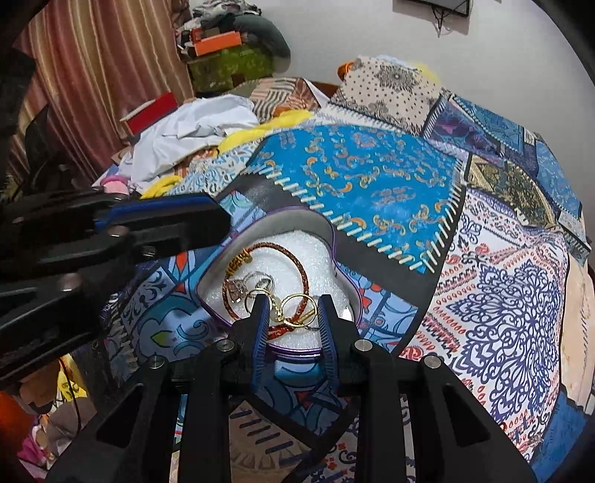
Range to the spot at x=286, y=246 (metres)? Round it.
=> Estimated at 0.16 m.
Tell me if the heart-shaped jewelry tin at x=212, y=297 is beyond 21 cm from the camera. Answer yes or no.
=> no
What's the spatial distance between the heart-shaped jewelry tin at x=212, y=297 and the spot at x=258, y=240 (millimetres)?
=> Approximately 53 mm.
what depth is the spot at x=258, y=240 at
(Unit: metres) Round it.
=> About 0.16 m from the camera.
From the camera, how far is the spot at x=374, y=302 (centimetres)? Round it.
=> That's 15 cm.
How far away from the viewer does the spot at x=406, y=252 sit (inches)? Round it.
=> Its depth is about 7 in.
